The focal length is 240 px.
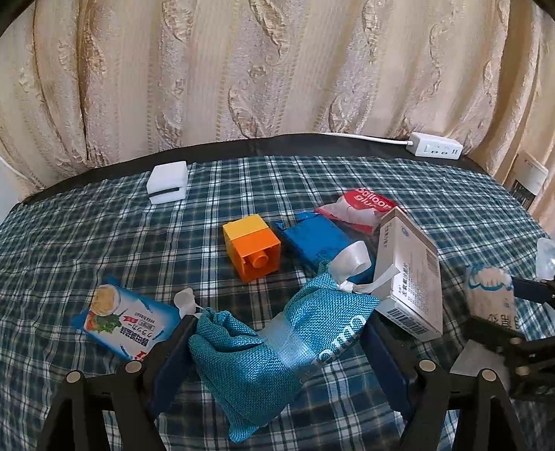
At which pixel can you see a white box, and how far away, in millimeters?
(167, 182), 249 millimeters

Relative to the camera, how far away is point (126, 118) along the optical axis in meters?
0.300

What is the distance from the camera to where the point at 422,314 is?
0.132 m

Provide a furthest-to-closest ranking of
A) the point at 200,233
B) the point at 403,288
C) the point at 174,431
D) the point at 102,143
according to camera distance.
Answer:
the point at 102,143 > the point at 200,233 > the point at 403,288 > the point at 174,431

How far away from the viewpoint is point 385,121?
1.341 ft

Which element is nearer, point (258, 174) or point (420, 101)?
point (258, 174)

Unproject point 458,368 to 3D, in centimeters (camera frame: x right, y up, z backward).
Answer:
(13.5, -10.1, -11.3)

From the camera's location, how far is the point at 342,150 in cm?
38.2

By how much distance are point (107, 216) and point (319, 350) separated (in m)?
0.283

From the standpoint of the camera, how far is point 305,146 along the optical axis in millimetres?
380

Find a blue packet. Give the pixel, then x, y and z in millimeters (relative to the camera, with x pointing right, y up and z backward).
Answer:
(316,240), at (30, -12, -186)

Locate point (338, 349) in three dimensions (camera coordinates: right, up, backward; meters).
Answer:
(0.026, -0.052, -0.090)

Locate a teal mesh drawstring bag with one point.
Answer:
[281, 344]

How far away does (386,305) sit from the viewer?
13.2 centimetres

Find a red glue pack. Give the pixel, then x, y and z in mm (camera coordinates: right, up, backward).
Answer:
[362, 209], at (82, 17, -221)

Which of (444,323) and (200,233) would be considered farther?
(200,233)

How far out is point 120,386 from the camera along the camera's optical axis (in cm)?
5.2

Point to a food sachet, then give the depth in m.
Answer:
(127, 321), 0.126 m

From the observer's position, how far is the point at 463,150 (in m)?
0.477

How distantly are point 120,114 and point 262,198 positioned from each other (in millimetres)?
281

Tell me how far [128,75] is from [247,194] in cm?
26.8

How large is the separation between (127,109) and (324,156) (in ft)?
1.072
